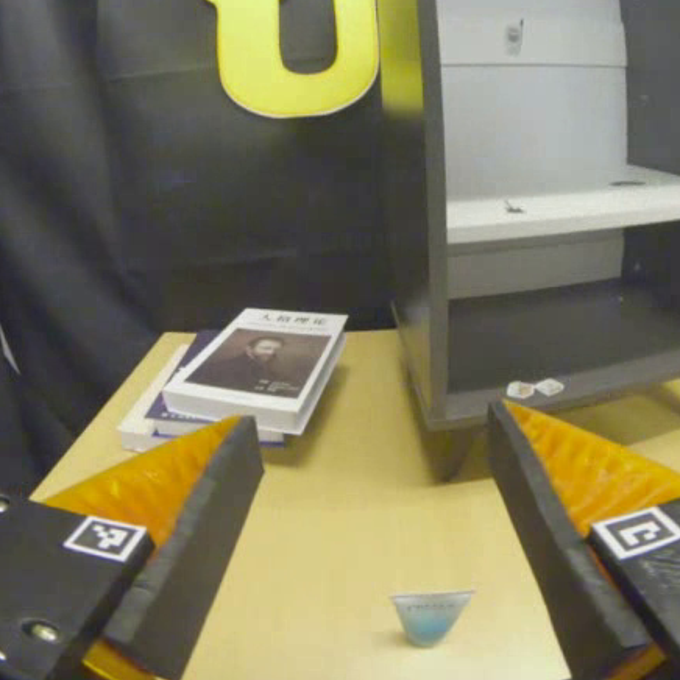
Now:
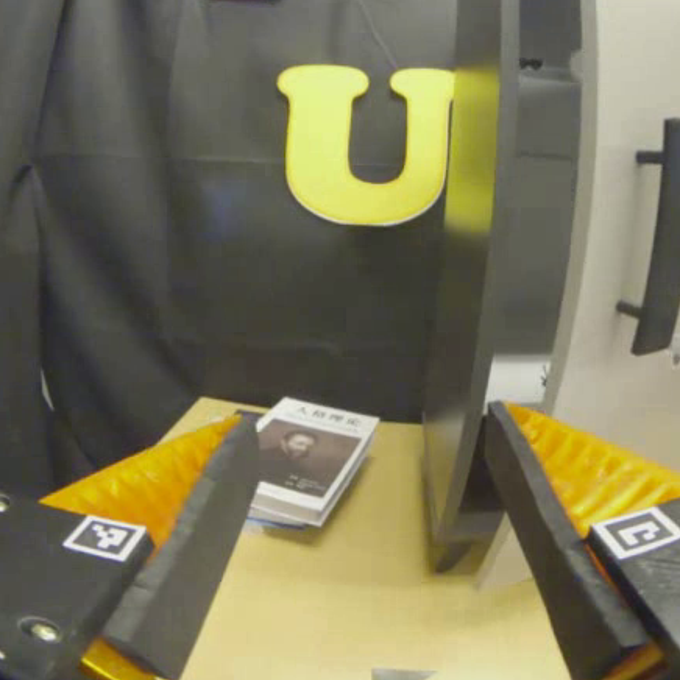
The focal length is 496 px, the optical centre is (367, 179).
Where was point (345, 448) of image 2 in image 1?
[314, 346]
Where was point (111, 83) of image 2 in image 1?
[39, 17]
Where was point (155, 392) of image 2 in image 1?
[115, 332]
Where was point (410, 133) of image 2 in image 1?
[339, 23]
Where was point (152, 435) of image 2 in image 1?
[116, 379]
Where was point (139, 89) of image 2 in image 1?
[67, 20]
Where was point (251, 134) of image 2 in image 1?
[182, 45]
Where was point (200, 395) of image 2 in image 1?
[162, 330]
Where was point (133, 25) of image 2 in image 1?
out of view
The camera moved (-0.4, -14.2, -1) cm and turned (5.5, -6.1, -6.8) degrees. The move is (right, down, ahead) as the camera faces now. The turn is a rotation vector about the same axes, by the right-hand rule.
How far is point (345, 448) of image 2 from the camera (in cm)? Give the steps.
In image 1: (314, 346)
Lens distortion: too large to triangulate
Depth ≈ 64.9 cm
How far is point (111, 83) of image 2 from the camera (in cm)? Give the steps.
In image 1: (39, 17)
Lens distortion: too large to triangulate
Depth ≈ 94.0 cm
